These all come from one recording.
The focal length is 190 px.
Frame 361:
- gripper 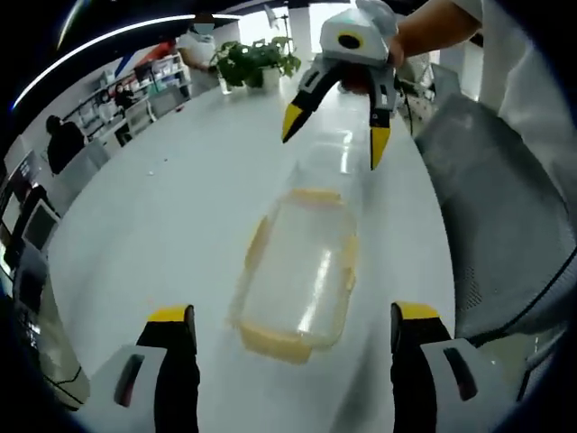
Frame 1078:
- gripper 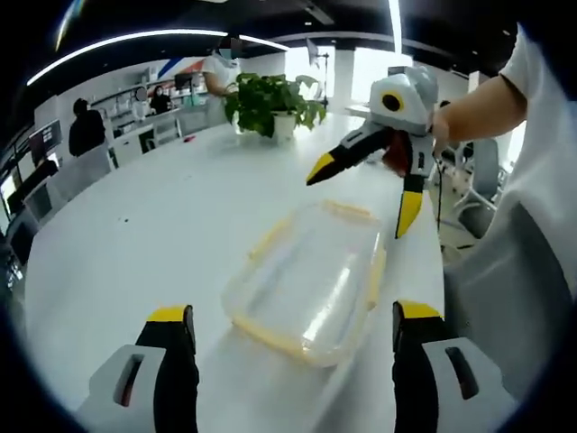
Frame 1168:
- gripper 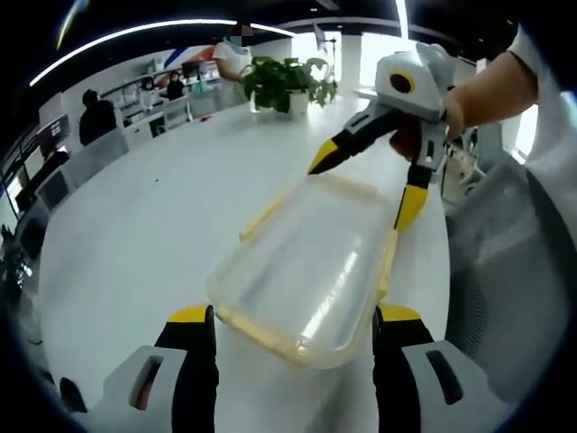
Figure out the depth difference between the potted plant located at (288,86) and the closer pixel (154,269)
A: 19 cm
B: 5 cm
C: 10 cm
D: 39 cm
D
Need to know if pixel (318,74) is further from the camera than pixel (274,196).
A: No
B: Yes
B
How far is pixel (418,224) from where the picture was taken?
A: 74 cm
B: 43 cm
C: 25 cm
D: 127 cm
C
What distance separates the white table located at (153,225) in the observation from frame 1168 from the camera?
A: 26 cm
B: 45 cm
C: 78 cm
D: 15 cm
A
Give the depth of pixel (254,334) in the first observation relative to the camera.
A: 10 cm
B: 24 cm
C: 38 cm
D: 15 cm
D
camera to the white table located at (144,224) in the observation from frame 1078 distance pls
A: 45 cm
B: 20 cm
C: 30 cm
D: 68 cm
C
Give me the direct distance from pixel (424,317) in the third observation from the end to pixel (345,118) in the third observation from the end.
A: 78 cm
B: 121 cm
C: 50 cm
C
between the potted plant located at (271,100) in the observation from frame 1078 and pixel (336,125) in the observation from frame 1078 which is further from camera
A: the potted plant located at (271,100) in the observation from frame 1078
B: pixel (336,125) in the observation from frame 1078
B
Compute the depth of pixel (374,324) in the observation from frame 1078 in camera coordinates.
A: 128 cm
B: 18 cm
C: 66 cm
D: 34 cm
B
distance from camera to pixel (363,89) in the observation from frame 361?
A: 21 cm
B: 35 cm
A
